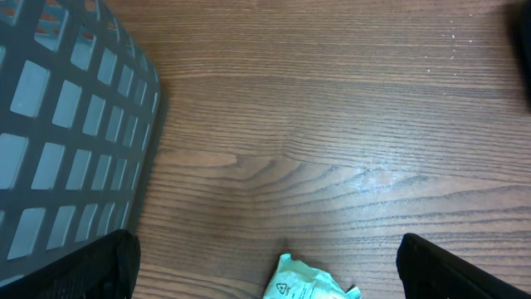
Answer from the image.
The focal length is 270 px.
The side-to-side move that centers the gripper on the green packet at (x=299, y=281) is 30 mm right.
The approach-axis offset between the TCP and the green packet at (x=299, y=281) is 88 mm.
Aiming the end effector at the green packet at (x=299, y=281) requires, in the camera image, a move down.
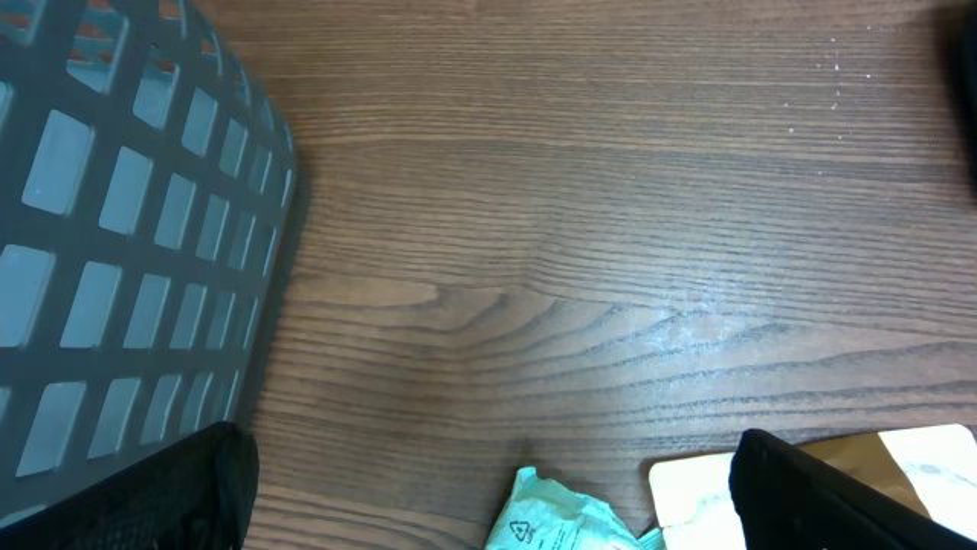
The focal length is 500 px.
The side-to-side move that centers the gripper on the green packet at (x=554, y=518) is 31 mm right.
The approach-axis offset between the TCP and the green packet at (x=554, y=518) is 88 mm.
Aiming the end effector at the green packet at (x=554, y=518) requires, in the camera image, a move down.
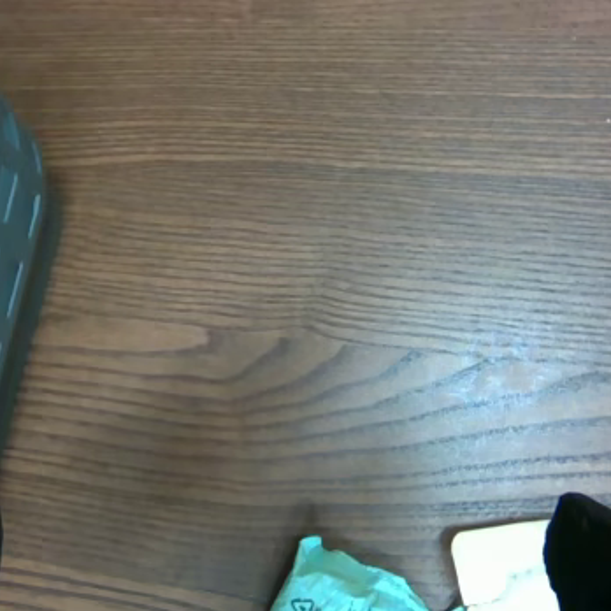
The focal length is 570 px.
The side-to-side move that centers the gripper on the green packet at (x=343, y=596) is 31 mm right.
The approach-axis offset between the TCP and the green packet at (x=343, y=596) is 88 mm.
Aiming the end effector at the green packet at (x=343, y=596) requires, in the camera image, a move down.
